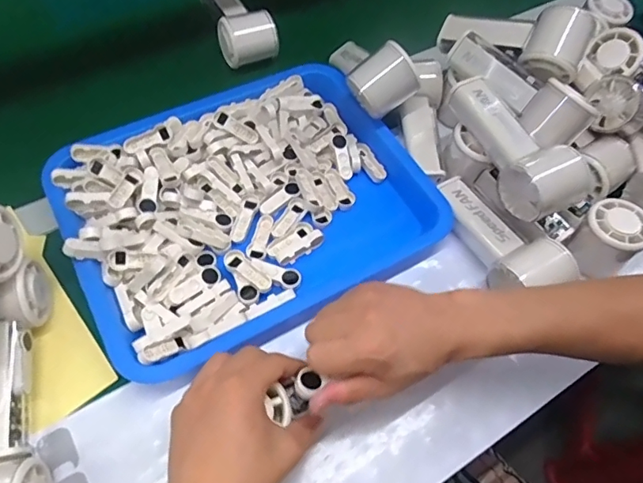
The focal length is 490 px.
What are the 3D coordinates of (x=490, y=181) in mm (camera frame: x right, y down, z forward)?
(172, -61, 500)

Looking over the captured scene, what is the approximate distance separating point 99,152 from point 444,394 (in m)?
0.394

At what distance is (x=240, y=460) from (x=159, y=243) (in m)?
0.226

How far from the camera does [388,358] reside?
1.065 feet

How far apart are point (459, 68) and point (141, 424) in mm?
452

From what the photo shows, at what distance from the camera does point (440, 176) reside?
0.514 meters

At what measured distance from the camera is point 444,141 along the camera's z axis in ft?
1.734

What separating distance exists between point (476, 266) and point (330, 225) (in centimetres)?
14.7

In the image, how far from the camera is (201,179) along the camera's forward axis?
485 mm

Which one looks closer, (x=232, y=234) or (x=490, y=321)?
(x=490, y=321)

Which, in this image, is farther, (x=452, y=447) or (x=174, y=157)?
(x=174, y=157)

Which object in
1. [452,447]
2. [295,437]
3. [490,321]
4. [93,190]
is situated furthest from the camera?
[93,190]

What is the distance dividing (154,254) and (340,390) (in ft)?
0.686

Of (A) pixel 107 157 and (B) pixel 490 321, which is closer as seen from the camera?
(B) pixel 490 321

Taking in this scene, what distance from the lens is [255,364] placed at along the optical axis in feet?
1.123

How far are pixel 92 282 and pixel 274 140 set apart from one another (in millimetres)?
228

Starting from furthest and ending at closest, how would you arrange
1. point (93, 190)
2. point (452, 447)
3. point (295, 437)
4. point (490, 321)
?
point (93, 190) > point (452, 447) > point (490, 321) > point (295, 437)

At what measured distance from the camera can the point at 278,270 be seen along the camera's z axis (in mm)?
451

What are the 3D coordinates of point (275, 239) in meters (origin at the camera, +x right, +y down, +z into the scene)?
(-0.044, -0.002, 0.474)

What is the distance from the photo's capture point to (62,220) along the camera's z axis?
1.464ft

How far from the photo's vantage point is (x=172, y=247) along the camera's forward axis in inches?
17.61

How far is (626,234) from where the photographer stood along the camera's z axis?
440mm

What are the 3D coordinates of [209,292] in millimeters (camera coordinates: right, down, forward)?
(-98, 45, 431)
